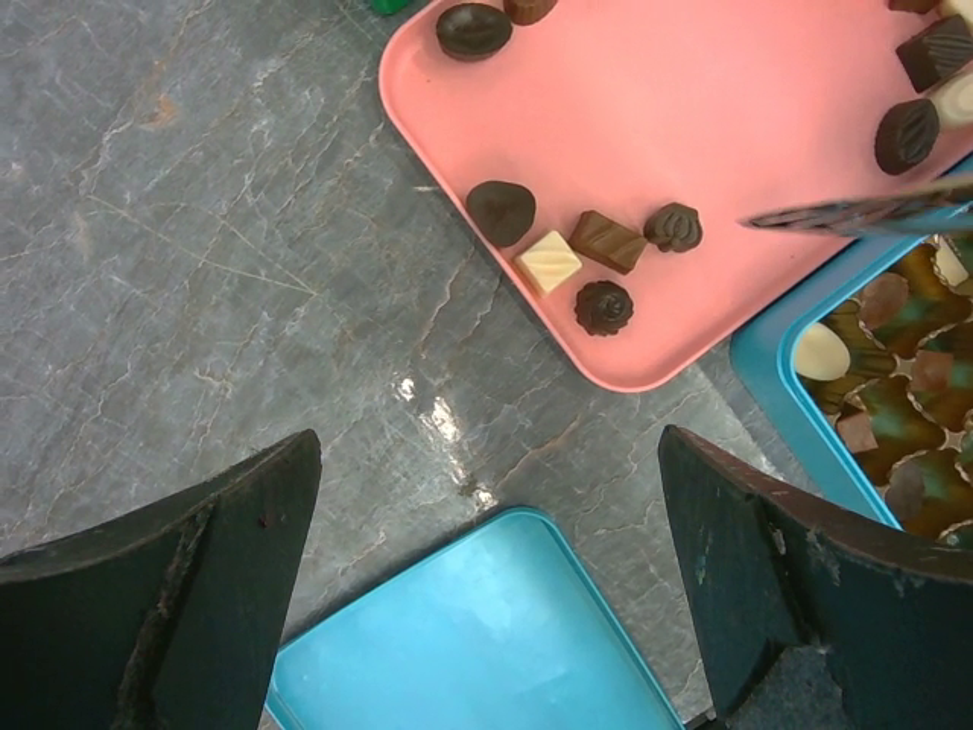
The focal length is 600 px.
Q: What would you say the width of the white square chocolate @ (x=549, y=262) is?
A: About 2.6 centimetres
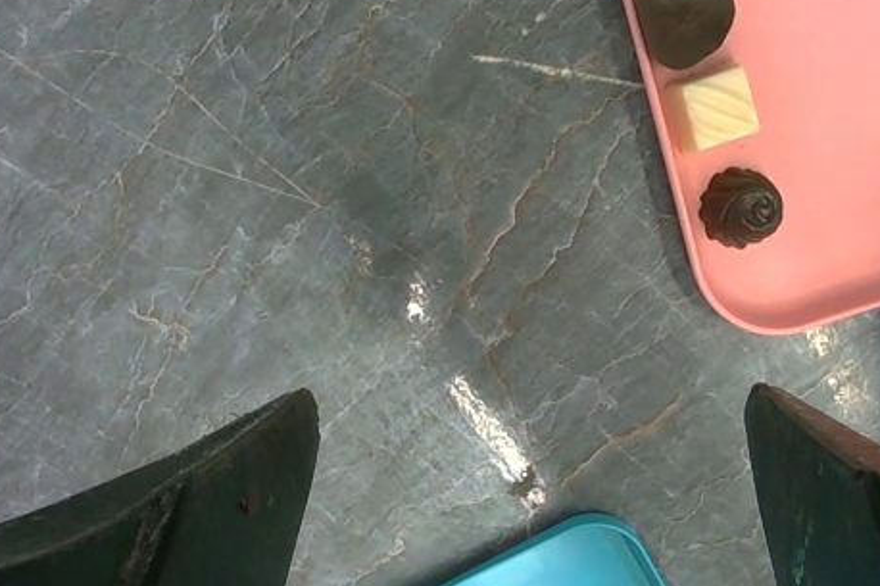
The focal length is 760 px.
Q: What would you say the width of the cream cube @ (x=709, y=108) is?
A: About 2.9 centimetres
